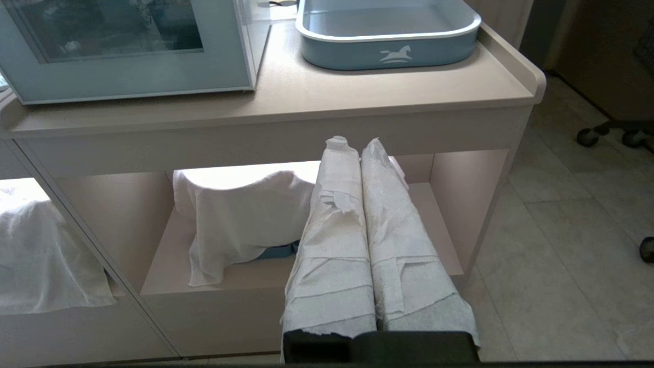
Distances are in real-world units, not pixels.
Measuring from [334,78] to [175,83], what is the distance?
263 millimetres

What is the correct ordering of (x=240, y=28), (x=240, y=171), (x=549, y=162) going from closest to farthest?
(x=240, y=28)
(x=240, y=171)
(x=549, y=162)

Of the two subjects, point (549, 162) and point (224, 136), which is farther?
point (549, 162)

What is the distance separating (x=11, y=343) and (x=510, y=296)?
1582 mm

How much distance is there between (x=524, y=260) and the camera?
138.1cm

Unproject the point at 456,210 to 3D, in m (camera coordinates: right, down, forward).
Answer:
(0.334, 0.068, 0.917)

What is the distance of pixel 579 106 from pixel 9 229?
8.607ft

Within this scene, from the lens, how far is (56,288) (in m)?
0.88

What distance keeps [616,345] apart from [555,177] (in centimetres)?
77.6

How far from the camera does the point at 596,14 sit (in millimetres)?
2045

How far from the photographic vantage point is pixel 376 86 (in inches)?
23.37

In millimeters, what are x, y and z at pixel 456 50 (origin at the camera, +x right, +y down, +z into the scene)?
(231, -239, 632)

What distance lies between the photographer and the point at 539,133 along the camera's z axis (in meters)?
1.90

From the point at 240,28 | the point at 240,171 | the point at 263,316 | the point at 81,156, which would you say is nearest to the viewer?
the point at 240,28

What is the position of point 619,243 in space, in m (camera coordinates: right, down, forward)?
(1.200, 0.245, 1.446)

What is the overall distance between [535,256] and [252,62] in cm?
133.8

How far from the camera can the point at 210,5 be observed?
0.49 m

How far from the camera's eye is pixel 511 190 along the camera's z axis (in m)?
1.62

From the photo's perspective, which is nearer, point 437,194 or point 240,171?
point 240,171

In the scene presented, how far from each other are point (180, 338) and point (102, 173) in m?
0.64

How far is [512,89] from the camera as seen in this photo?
1.850ft

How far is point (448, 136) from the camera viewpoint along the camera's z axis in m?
0.59
